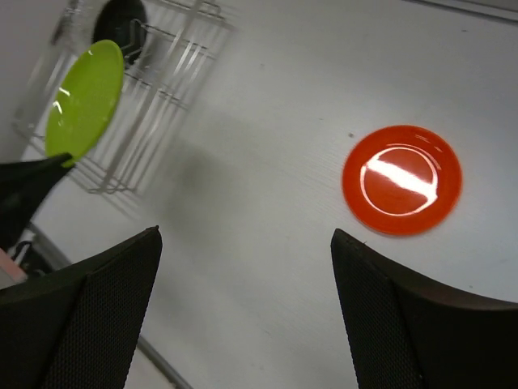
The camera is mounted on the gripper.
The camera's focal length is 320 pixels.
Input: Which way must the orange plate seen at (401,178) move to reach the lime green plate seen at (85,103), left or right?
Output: left
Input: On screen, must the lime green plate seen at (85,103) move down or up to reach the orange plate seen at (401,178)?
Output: down
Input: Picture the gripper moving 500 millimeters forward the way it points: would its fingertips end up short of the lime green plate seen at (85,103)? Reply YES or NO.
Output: NO
